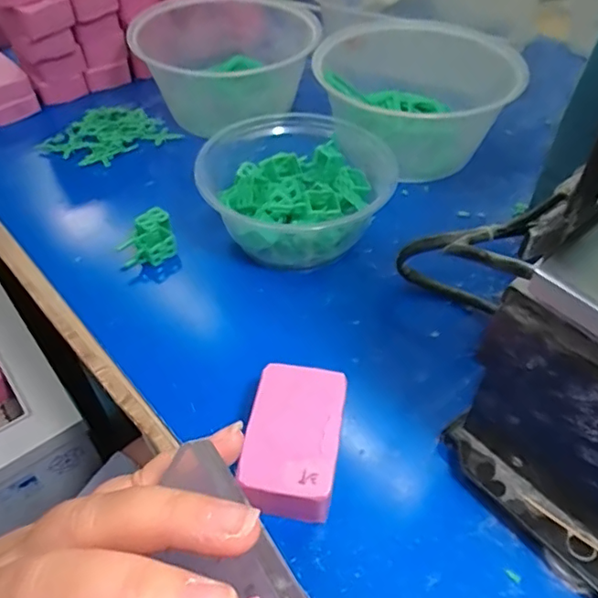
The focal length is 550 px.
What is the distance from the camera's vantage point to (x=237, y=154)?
40.5 cm

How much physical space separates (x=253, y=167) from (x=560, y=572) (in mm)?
316

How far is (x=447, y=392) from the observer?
32.7cm

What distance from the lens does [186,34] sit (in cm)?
54.7

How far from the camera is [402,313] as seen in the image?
368 mm

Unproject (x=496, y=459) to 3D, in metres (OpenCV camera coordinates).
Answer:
(0.100, 0.081, 0.280)

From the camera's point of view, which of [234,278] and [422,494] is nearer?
[422,494]

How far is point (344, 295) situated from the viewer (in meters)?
0.379

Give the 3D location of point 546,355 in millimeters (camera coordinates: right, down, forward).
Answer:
(96, 22, 215)

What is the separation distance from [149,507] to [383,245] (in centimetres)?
30.7

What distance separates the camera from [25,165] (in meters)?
0.492

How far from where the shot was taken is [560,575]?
0.843 feet

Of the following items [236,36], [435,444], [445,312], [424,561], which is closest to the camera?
[424,561]

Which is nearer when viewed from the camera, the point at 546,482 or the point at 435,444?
the point at 546,482

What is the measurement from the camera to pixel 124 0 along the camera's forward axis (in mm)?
529

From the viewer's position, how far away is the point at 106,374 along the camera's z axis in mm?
337

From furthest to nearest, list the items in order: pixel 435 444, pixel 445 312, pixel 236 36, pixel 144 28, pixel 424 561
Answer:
pixel 236 36 → pixel 144 28 → pixel 445 312 → pixel 435 444 → pixel 424 561

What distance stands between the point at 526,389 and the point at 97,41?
0.508 m

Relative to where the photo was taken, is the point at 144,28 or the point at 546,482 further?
the point at 144,28

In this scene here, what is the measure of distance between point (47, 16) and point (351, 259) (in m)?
0.351

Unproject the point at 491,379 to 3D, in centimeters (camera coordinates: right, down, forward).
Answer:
(8.9, 3.7, 25.5)

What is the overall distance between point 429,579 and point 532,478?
0.068m

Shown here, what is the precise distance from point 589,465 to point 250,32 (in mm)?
512
